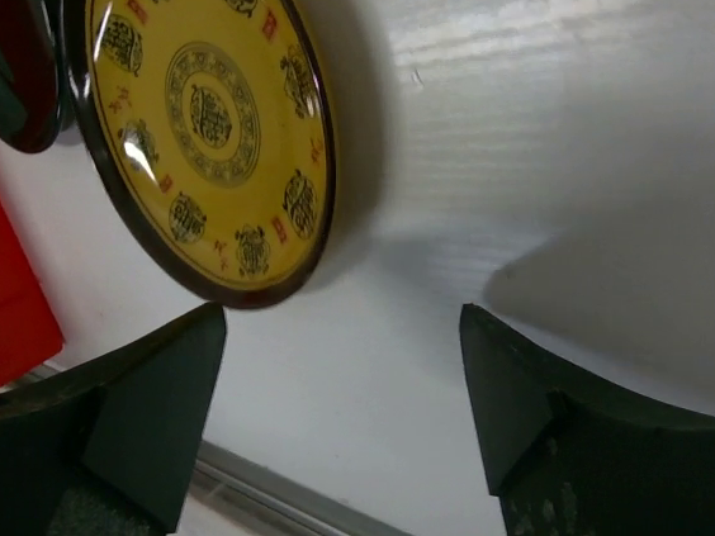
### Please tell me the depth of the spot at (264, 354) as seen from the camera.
0.243 m

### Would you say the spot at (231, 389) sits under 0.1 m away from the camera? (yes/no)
no

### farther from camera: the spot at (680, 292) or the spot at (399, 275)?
the spot at (399, 275)

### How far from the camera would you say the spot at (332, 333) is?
0.204 m

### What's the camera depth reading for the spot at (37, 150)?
0.263 m

